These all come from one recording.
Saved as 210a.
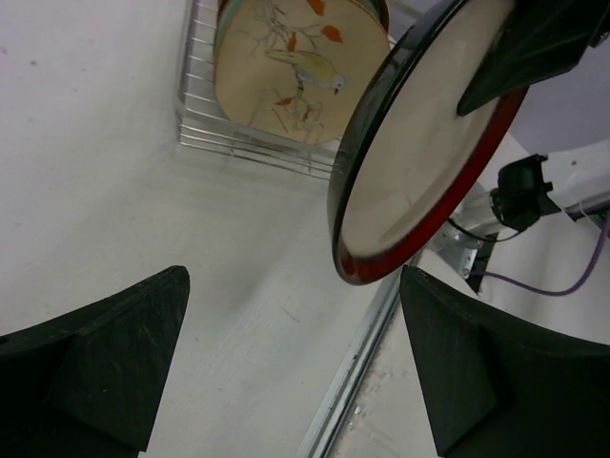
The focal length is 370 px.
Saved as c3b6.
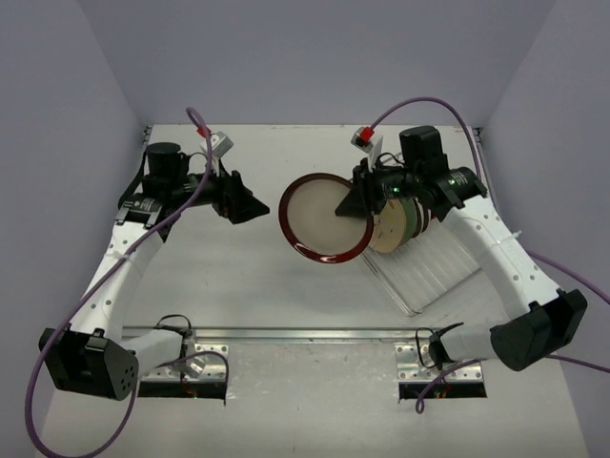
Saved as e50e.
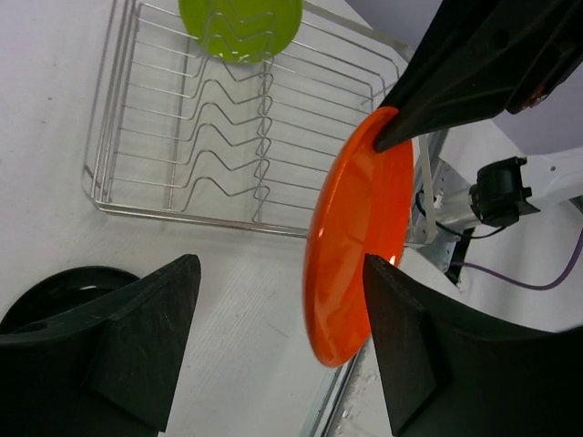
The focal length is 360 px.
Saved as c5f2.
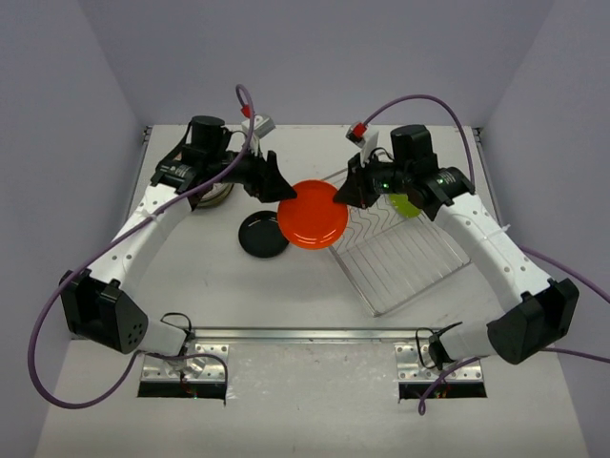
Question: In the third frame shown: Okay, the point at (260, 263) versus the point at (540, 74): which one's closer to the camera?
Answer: The point at (540, 74) is the nearer one.

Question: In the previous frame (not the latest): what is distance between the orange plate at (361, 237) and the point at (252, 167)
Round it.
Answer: I get 28 cm.

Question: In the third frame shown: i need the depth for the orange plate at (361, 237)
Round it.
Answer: About 23 cm.

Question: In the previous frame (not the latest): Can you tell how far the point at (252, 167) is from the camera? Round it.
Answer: It's 48 cm away.

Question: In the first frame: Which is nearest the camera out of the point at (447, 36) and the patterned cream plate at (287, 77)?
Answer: The point at (447, 36) is nearer.

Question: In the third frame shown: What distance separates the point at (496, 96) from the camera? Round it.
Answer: Looks like 19 cm.

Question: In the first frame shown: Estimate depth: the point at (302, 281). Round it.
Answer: 47 cm.

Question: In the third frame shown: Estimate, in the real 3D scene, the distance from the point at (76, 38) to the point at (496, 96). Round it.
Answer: approx 45 cm

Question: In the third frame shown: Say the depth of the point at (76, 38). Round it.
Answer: 41 cm, roughly.

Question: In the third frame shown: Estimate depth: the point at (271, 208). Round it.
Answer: About 48 cm.

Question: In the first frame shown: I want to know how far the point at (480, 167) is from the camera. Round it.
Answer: Roughly 30 cm.

